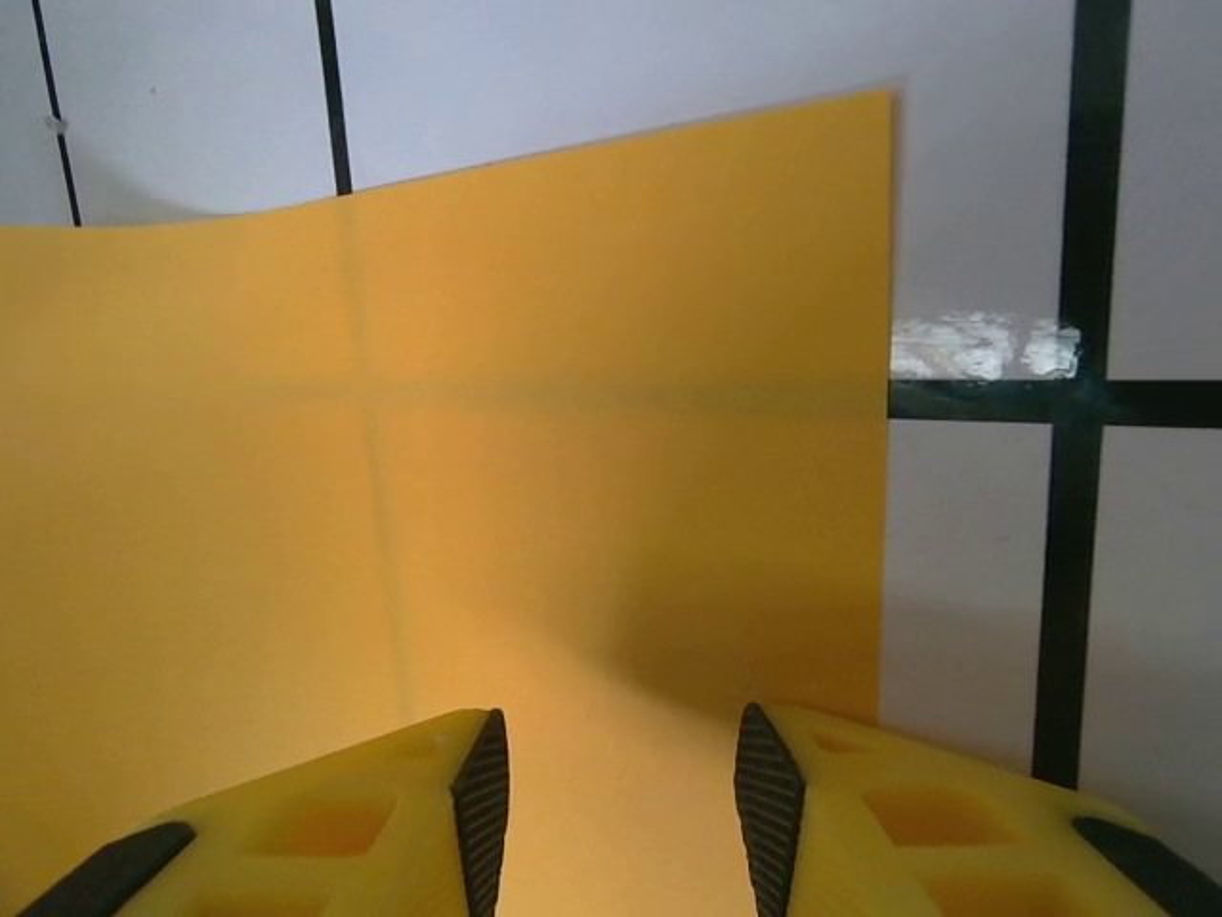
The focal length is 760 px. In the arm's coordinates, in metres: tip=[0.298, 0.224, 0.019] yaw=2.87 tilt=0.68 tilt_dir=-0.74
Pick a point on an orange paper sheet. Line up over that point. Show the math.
Orange paper sheet: pixel (520, 438)
Where the gripper would land: (664, 715)
Offset right in the picture ≈ -0.022 m
Offset up in the picture ≈ 0.037 m
Picture right, in the arm's axes = (cos(yaw), sin(yaw)) = (cos(2.87), sin(2.87)) = (-0.963, 0.268)
Picture up, in the arm's axes = (-sin(yaw), cos(yaw)) = (-0.268, -0.963)
Move = offset right × picture right + offset up × picture up = -0.022 × (-0.963, 0.268) + 0.037 × (-0.268, -0.963) = (0.011, -0.042) m
Target = tip + move = (0.298, 0.224) + (0.011, -0.042) = (0.309, 0.182) m
Length of the move = √(0.011² + (-0.042)²) = 0.043 m
Lined up to begin with (within 0.02 m)? 0.043 ≥ 0.02, so no
